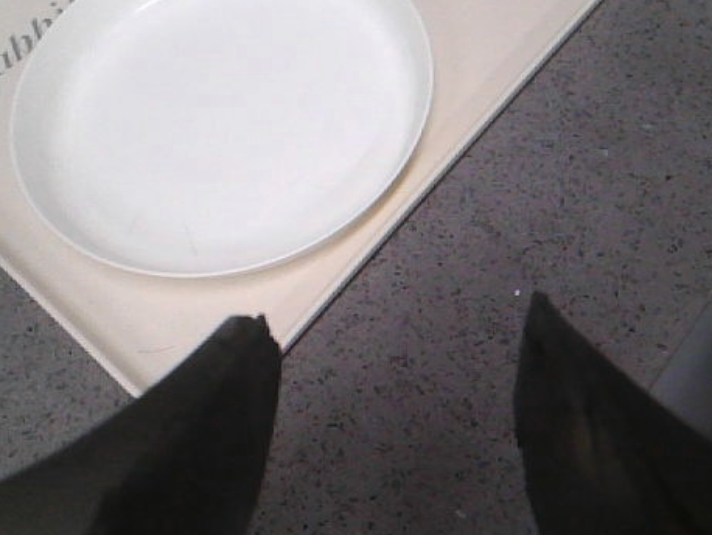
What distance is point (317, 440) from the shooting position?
0.930 ft

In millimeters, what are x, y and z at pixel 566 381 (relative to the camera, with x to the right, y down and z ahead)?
(27, 15, 99)

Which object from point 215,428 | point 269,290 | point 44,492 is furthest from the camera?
point 269,290

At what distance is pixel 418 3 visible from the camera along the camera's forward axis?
360 millimetres

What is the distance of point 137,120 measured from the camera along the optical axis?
34.9 centimetres

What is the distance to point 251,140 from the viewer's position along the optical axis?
337 mm

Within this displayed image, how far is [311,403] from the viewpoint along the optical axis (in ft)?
0.949

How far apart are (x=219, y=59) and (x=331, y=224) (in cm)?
10.9

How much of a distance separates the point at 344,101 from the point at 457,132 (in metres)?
0.054

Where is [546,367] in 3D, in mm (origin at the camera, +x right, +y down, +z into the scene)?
(27, 14, 107)

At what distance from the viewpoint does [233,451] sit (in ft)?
0.336

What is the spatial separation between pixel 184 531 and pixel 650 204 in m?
0.260

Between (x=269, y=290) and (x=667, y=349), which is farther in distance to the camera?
(x=269, y=290)

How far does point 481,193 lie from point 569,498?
0.225 m

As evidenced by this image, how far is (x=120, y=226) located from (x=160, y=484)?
26.0cm

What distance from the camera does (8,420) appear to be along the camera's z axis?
0.993ft

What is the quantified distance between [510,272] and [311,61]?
138mm

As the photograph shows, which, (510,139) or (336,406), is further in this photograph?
(510,139)

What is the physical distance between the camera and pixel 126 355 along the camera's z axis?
0.993 ft

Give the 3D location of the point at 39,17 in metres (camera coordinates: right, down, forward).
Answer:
(-0.160, -0.126, 0.388)

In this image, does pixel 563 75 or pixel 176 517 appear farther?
pixel 563 75

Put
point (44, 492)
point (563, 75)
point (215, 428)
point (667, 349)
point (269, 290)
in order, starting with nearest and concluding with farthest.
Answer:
point (44, 492) → point (215, 428) → point (667, 349) → point (269, 290) → point (563, 75)

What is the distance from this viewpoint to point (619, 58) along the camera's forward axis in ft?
1.094
